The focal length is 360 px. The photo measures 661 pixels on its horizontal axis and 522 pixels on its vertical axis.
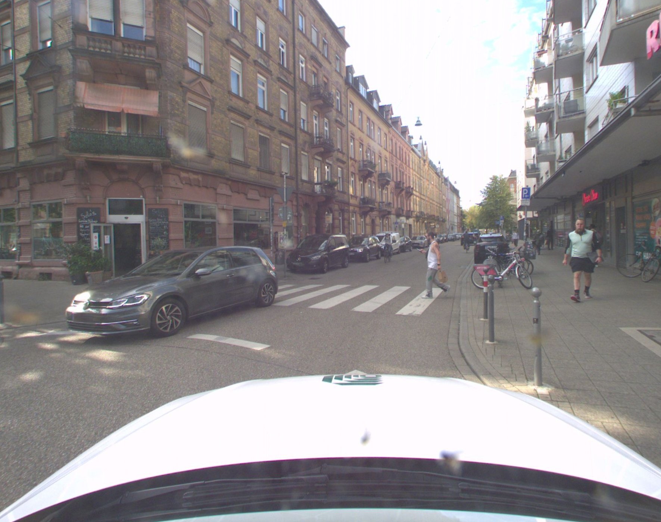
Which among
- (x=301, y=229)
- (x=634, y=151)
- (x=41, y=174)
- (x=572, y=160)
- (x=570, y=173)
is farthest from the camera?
(x=301, y=229)

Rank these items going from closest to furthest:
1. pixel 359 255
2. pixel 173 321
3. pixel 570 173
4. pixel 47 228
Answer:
pixel 173 321 → pixel 570 173 → pixel 47 228 → pixel 359 255

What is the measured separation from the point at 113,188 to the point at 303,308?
1061 centimetres

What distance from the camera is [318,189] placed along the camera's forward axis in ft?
89.3

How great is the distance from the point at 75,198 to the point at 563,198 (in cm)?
2512

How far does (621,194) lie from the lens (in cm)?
1243

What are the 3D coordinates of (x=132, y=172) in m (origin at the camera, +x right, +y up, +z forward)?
(-7.58, 3.39, 14.15)

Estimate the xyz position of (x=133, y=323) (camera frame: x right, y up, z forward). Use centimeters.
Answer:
(-300, -93, 578)

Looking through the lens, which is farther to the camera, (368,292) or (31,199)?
(31,199)

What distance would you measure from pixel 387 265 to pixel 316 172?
10.8 m

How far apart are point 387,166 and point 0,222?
37.0 meters

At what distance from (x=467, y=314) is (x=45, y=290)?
12.6 meters

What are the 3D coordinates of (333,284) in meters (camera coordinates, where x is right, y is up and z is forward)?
(0.12, -0.76, 12.13)

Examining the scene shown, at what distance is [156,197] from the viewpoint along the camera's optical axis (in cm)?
1445

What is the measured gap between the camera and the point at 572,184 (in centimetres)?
1529

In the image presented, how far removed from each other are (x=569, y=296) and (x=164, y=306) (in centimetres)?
802

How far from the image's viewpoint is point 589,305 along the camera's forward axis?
701 centimetres

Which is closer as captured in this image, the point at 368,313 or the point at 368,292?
the point at 368,313

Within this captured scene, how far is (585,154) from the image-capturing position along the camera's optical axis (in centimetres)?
950

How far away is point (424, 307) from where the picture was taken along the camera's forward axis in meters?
7.93

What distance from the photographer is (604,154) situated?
31.2ft

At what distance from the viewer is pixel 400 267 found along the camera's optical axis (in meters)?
17.8

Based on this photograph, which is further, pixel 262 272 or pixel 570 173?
pixel 570 173
